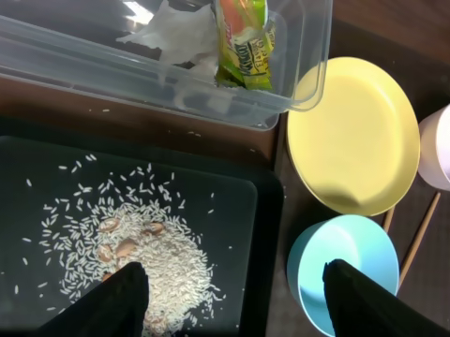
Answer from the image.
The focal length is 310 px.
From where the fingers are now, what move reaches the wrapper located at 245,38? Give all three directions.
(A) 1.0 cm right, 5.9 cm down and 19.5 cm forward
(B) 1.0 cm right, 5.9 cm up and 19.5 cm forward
B
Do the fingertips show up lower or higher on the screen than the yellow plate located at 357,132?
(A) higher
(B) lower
B
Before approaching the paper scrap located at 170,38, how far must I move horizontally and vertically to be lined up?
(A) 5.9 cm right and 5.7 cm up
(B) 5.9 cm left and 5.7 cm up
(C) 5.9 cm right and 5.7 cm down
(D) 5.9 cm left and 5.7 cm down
B
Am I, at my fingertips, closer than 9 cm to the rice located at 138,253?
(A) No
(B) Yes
A
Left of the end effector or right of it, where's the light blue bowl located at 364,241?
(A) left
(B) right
B
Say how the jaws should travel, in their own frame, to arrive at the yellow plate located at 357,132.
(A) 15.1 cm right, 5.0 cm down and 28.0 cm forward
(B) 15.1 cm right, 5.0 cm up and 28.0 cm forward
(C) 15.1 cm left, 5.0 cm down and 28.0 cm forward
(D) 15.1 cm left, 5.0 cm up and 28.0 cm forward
A
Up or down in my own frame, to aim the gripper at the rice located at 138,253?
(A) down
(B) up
A
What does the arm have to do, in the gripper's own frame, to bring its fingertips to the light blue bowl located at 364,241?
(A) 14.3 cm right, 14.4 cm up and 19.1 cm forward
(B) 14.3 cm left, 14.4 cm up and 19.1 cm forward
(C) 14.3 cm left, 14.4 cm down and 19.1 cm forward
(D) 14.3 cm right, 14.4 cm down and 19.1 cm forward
D
